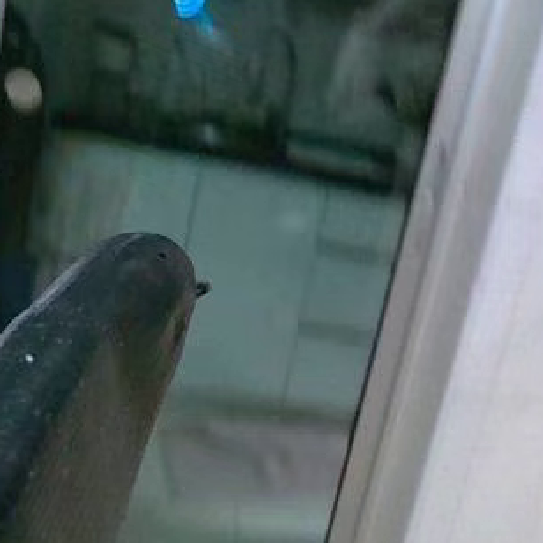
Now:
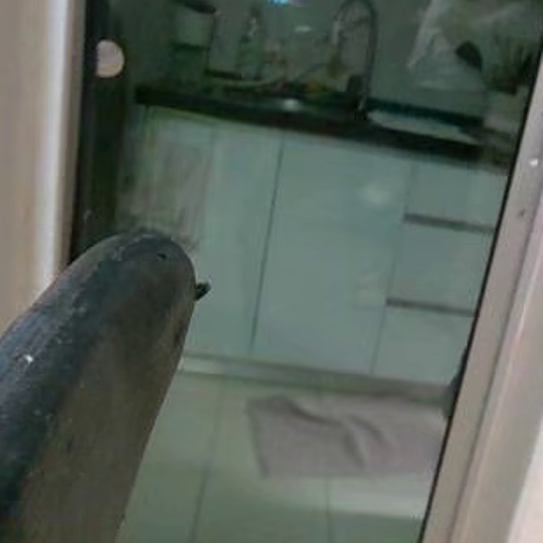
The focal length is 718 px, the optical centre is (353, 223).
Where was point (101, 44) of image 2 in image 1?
[15, 71]
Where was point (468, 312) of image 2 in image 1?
[369, 338]
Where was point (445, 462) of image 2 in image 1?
[348, 478]
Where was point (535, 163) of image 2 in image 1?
[430, 201]
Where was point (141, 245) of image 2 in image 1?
on the gripper
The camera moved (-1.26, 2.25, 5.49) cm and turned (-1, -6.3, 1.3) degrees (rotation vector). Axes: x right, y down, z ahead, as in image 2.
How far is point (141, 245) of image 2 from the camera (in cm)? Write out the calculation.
Match in image 1: it moves with the camera, so can't triangulate
Estimated depth ≈ 9.2 cm
